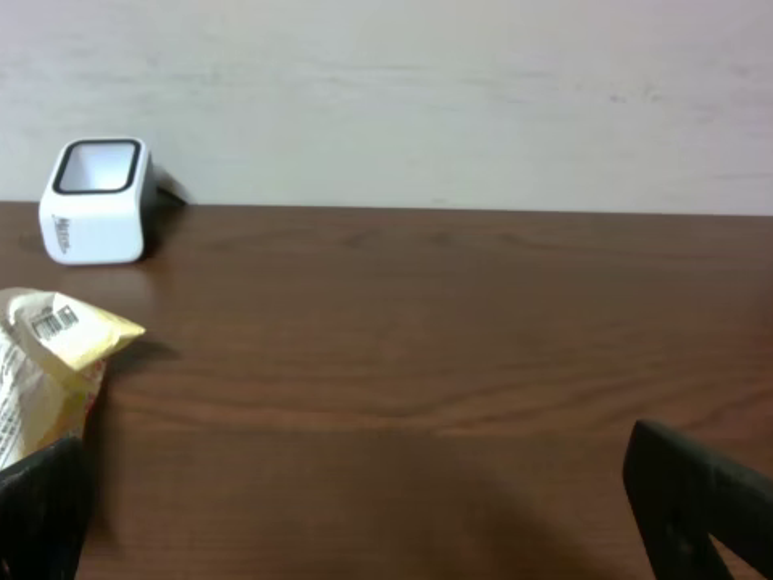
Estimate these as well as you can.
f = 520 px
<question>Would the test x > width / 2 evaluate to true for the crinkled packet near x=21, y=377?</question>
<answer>no</answer>
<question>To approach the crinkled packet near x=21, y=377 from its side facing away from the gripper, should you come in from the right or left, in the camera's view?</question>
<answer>left</answer>
